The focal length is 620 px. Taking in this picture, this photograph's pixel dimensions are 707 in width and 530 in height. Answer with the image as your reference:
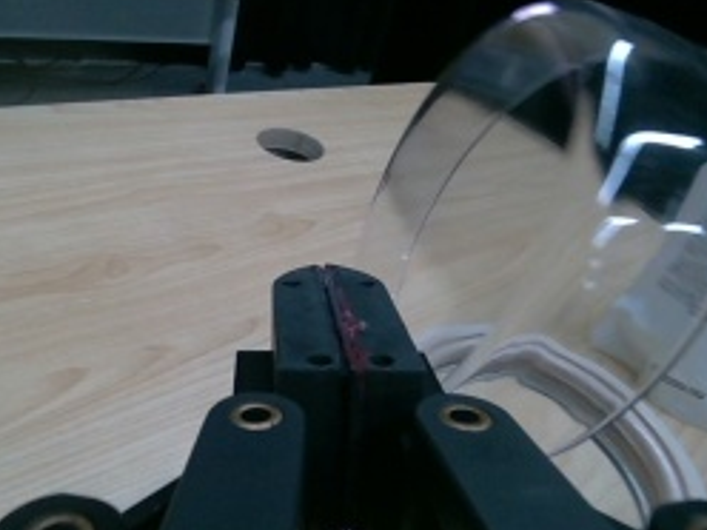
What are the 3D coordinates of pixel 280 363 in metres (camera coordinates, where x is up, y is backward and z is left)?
(-0.013, -0.083, 0.010)

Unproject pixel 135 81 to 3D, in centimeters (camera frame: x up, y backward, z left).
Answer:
(55.6, -181.1, 66.0)

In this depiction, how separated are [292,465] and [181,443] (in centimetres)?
17.9

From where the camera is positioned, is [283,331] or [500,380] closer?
[283,331]

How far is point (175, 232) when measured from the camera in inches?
12.83

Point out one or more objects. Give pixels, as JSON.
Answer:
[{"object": "clear lid", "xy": [571, 212]}]

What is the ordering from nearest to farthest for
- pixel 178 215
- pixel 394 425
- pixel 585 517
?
pixel 585 517
pixel 394 425
pixel 178 215

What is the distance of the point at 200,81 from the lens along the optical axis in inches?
73.22

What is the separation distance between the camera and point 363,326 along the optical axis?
9.5 centimetres

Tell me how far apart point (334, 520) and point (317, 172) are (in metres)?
0.356

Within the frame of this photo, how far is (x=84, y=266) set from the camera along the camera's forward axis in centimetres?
28.3

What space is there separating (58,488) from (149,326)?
8.7cm

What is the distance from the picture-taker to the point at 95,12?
4.765 ft

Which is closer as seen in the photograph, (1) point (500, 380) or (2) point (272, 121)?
(1) point (500, 380)

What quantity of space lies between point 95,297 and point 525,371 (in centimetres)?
19.0

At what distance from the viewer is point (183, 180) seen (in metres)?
0.369

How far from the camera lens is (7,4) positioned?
52.21 inches

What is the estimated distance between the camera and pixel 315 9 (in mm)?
2019
